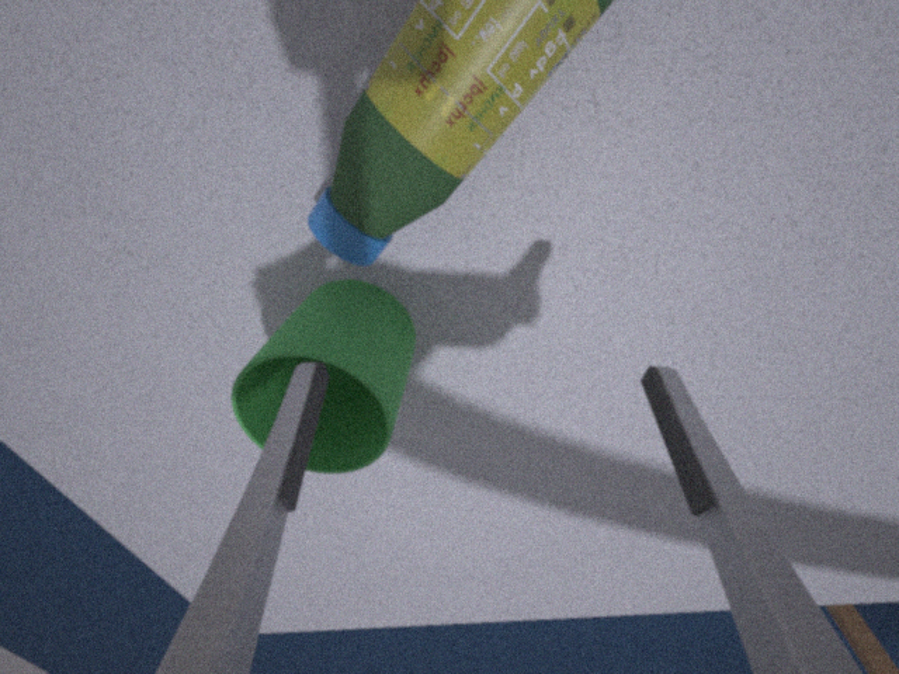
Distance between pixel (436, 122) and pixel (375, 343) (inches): 3.2
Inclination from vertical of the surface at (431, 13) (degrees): 47
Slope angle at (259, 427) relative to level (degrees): 90
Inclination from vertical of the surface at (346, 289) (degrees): 1
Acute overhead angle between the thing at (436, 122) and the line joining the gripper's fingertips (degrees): 50
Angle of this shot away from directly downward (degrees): 32
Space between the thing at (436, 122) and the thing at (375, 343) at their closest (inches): 0.8
